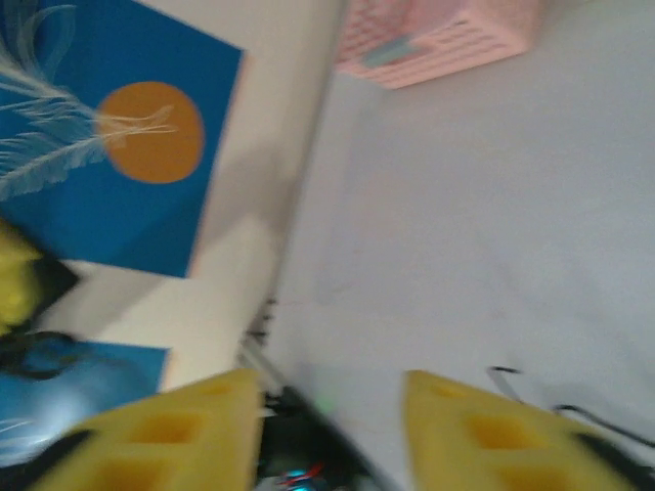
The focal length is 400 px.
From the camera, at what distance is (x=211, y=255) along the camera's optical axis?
0.71m

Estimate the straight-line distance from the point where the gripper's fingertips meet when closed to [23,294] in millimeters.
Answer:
143

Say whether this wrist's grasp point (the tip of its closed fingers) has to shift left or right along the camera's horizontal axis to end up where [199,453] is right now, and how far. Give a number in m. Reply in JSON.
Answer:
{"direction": "left", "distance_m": 0.020}

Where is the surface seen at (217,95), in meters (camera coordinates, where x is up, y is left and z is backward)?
(0.258, 0.185, -0.688)

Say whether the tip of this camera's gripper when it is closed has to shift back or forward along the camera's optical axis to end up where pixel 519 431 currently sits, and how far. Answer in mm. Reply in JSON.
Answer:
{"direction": "back", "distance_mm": 25}

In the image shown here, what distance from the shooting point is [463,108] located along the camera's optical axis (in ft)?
1.26

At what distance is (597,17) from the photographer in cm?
28.6

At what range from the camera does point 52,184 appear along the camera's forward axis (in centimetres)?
59.2

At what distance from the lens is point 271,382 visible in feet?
2.00

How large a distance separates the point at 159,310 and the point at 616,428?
2.094 ft

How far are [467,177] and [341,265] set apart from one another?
0.672 ft

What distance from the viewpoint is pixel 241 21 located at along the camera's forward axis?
69.4 cm

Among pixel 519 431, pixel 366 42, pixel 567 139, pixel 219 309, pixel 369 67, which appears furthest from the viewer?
pixel 219 309

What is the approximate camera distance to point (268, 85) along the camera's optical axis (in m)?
0.73

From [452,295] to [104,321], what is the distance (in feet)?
1.83

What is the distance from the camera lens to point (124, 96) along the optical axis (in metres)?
0.62

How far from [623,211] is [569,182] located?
0.04 m

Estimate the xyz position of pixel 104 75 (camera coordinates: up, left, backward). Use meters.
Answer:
(0.260, 0.337, -0.609)

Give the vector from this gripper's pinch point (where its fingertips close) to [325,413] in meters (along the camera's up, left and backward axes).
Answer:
(-0.163, 0.001, -0.374)

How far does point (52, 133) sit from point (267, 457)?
542 mm

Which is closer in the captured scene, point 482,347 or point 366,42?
point 482,347

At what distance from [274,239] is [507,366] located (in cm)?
53.9

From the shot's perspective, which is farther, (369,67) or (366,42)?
(366,42)

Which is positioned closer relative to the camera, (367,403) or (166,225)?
(367,403)

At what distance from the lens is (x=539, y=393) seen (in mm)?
262

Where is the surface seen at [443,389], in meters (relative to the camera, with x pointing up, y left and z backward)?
(-0.029, -0.024, -0.081)

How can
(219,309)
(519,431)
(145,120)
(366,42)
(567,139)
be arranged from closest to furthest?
(519,431), (567,139), (366,42), (145,120), (219,309)
